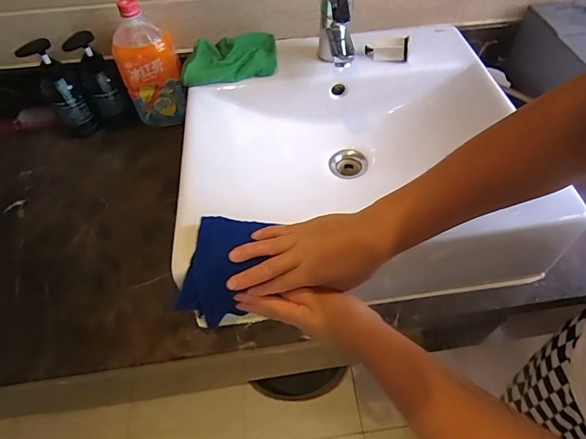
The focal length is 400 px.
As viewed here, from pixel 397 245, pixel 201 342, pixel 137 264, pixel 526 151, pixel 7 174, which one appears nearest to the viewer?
pixel 526 151

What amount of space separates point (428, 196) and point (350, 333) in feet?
0.47

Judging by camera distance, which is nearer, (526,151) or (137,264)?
(526,151)

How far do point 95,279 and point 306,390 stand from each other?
0.56m

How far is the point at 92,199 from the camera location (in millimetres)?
665

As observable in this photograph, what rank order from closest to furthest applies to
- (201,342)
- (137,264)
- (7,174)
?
(201,342), (137,264), (7,174)

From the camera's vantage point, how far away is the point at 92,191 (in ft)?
2.22

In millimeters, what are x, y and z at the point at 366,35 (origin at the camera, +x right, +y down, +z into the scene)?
(125, -310, 645)

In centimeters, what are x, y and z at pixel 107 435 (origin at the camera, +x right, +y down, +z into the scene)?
(-45.6, 53.1, 106.7)

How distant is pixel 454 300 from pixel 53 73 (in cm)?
72.2

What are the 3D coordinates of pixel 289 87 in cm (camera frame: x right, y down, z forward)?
(-0.5, -20.9, 61.7)

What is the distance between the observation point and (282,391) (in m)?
0.92

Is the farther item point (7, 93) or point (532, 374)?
point (7, 93)

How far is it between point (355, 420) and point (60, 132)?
921mm

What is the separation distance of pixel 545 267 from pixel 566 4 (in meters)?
0.52

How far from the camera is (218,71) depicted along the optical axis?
59.5 centimetres

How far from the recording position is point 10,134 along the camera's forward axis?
29.66 inches

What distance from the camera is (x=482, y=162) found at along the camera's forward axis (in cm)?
33.4

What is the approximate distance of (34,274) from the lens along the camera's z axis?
1.930 feet

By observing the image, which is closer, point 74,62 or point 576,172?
point 576,172

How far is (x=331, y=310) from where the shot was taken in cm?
38.6

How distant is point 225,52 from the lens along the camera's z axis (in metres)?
0.62

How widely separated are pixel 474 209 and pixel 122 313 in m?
0.44
